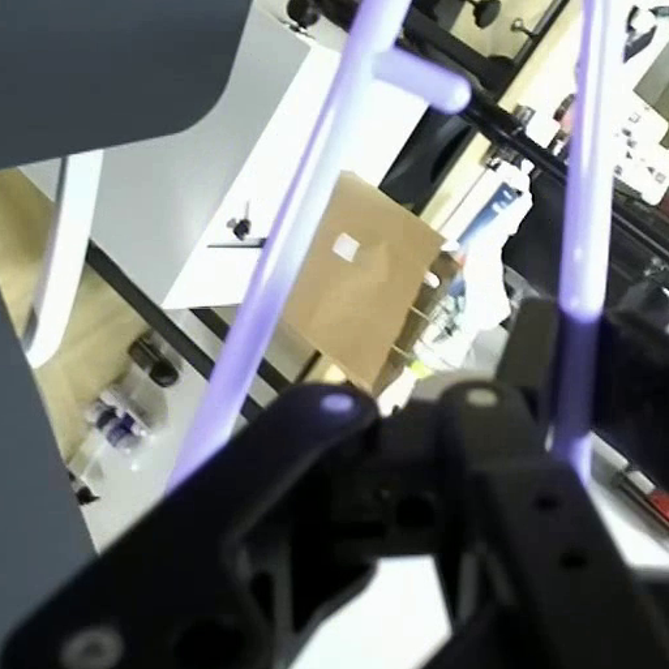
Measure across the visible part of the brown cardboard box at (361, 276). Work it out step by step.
True span ≈ 27.6 cm
Edge pixels: (325, 357), (395, 202)
Span in the image = √((395 - 325)² + (357 - 202)²) = 170 px
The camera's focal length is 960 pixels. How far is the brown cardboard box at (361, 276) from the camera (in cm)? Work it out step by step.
Distance from the camera = focal length · true span / span in the image = 960 · 27.6 / 170 = 155.9 cm
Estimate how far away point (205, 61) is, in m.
0.88
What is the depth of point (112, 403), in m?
2.53
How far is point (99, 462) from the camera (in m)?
2.61
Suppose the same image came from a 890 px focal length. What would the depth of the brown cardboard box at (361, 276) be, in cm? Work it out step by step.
Distance from the camera = focal length · true span / span in the image = 890 · 27.6 / 170 = 144.5 cm
